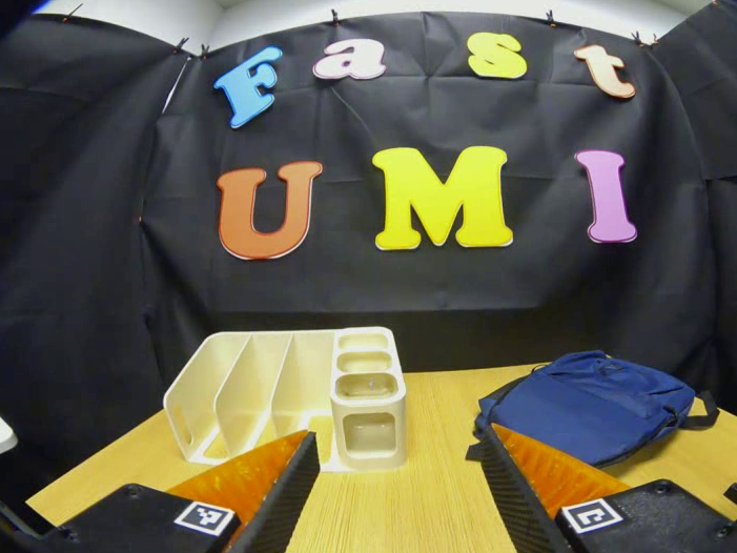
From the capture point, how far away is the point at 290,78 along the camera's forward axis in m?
0.856

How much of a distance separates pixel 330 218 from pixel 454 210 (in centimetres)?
31.4

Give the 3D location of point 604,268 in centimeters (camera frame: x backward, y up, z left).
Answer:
(-69.3, 3.2, -59.5)

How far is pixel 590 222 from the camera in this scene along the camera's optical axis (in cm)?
69.1

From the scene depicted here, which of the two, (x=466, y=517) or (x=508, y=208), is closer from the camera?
(x=466, y=517)

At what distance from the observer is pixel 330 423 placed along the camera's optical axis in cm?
51.6

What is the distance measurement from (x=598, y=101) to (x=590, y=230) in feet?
1.509

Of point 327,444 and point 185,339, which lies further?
point 185,339

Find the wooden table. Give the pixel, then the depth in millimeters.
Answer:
[402,532], 248 millimeters

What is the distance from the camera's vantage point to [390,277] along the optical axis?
2.657 feet

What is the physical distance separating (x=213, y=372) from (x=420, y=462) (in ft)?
1.282

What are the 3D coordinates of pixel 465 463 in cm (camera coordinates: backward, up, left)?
(-38.0, -29.4, -12.9)

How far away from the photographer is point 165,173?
852 millimetres

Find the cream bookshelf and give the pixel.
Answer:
[285,395]

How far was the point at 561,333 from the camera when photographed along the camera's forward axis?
73.6 cm

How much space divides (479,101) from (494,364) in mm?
805

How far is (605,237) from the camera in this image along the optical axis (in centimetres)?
67.9

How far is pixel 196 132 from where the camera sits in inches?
34.02

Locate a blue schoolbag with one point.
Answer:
(589, 407)

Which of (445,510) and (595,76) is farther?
(595,76)
